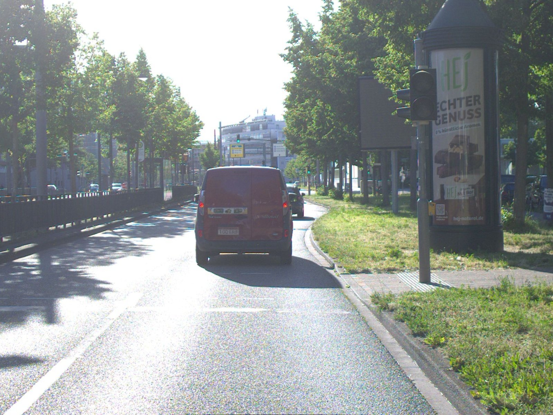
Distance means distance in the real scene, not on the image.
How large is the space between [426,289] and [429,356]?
277 inches

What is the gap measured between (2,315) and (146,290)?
3.43 m

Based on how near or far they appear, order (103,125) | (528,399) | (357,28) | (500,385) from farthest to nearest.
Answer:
(357,28) → (103,125) → (500,385) → (528,399)

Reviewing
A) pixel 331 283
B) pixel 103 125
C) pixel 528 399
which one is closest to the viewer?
pixel 528 399

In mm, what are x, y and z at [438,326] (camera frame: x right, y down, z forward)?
(1603, 1164, 11716)

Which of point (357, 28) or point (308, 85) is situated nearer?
point (357, 28)

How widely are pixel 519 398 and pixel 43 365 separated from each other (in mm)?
4381

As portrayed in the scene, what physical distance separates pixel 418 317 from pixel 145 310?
3.72 metres

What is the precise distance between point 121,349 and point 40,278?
27.7 ft

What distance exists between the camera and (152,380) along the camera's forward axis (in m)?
9.49

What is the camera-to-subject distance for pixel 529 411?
719 centimetres

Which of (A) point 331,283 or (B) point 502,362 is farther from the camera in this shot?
(A) point 331,283

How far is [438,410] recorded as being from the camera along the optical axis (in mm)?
8404

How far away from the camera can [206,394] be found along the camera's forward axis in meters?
8.81

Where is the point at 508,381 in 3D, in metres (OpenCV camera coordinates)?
(1.64, 1.22, 8.42)

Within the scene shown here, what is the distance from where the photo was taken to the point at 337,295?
1657 cm

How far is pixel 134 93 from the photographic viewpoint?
159 ft

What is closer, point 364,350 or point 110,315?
point 364,350

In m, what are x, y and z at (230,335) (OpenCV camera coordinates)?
(-0.48, 1.31, 12.28)

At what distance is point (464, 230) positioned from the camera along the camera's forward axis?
23009 millimetres

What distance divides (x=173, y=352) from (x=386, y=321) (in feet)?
10.2

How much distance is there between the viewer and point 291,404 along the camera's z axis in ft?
28.3

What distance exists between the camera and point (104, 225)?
126 feet
